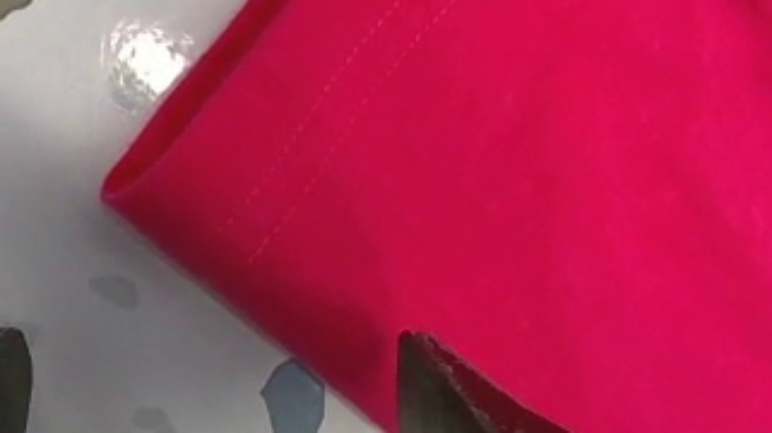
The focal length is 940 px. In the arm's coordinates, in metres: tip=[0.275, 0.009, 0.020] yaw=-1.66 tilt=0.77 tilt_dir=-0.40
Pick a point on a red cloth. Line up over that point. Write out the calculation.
Red cloth: pixel (616, 95)
Where the gripper would land: (190, 334)
Gap right in the picture ≈ 0.084 m
Gap up in the picture ≈ 0.042 m
Picture right, in the arm's axes = (cos(yaw), sin(yaw)) = (cos(-1.66), sin(-1.66)) = (-0.089, -0.996)
Picture up, in the arm's axes = (-sin(yaw), cos(yaw)) = (0.996, -0.089)
Move = gap right × picture right + gap up × picture up = 0.084 × (-0.089, -0.996) + 0.042 × (0.996, -0.089) = (0.034, -0.087) m
New position = tip + move = (0.275, 0.009) + (0.034, -0.087) = (0.309, -0.078) m
Length of the move = √(0.034² + (-0.087)²) = 0.093 m
Lined up before the move (within 0.02 m)? 0.093 ≥ 0.02, so no
